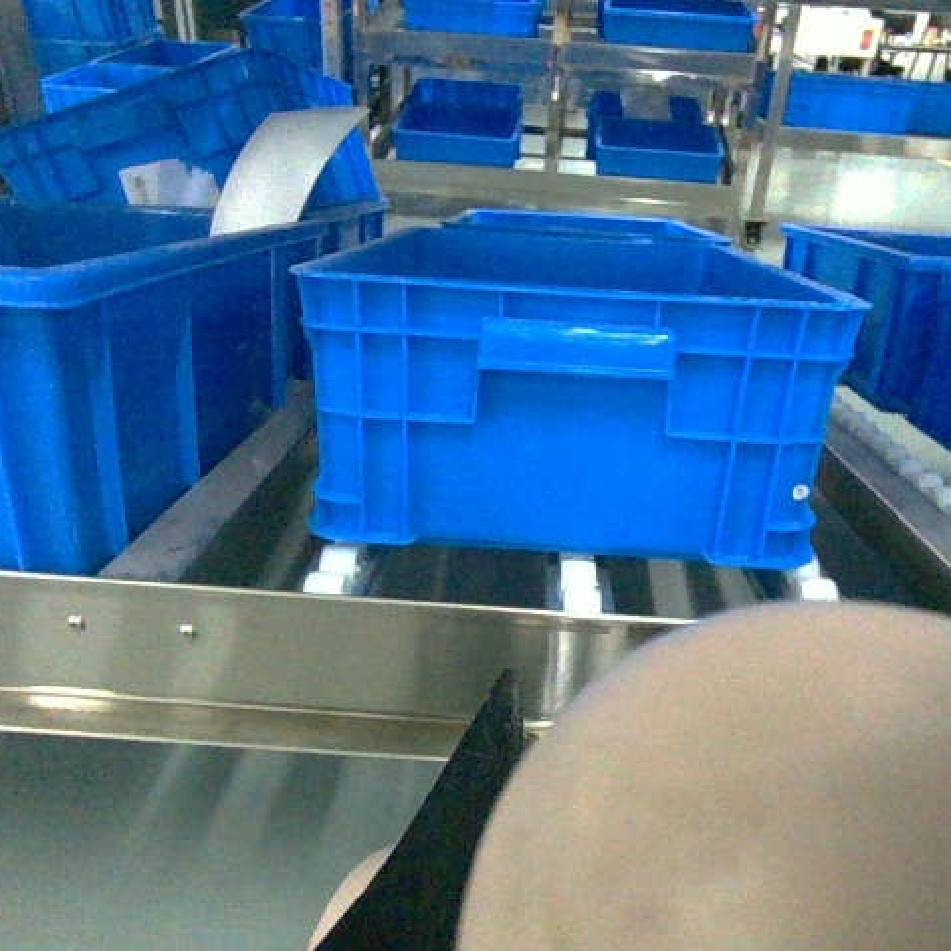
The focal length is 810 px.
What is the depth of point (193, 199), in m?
0.875
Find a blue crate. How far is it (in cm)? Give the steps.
Location: (642, 377)
Edge pixels: (315, 378), (829, 409)
Apparent size = sqrt((829 - 315)**2 + (409 - 378)**2) = 515 px
True size ~ 29.1 cm
Distance = focal length * true size / apparent size = 810 * 29.1 / 515 = 45.8 cm
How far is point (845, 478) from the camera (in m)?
0.627
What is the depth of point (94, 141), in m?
0.874
